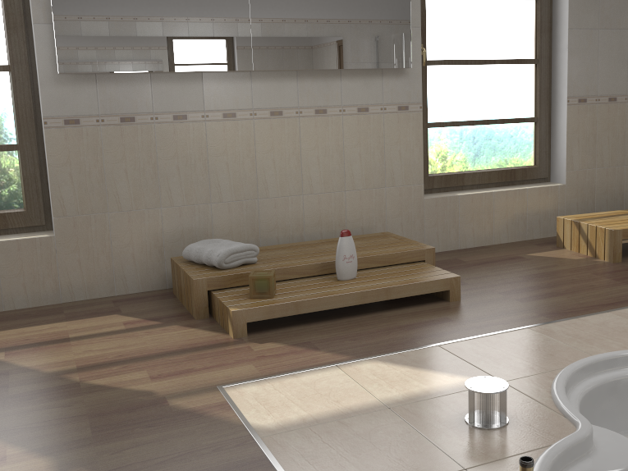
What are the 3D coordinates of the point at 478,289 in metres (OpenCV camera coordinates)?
(0.95, 0.31, 4.17)

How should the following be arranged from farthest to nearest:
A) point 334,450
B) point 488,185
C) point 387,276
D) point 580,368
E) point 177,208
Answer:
1. point 488,185
2. point 177,208
3. point 387,276
4. point 580,368
5. point 334,450

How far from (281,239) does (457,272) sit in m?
1.16

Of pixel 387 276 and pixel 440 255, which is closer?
pixel 387 276

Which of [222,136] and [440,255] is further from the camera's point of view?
[440,255]

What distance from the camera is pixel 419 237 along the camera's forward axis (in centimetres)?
513

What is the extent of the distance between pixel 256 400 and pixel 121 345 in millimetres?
1016

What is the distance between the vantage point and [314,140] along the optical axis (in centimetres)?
473

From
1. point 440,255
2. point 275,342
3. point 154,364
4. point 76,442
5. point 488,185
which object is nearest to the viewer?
point 76,442

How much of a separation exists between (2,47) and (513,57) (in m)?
3.49

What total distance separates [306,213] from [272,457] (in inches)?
102

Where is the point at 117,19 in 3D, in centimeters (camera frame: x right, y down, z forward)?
(-109, -121, 410)

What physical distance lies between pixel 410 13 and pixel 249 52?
1.14 metres

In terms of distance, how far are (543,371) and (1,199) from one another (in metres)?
3.14

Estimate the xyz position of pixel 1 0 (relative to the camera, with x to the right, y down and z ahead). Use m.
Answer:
(-1.73, -1.30, 4.11)

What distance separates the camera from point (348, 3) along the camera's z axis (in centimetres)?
457

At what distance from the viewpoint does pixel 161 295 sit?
4.37m

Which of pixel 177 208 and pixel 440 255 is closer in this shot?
pixel 177 208

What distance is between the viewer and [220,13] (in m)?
4.29

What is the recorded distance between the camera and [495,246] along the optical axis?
531cm

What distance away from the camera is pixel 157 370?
124 inches

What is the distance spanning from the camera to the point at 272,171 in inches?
183

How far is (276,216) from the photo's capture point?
4711mm
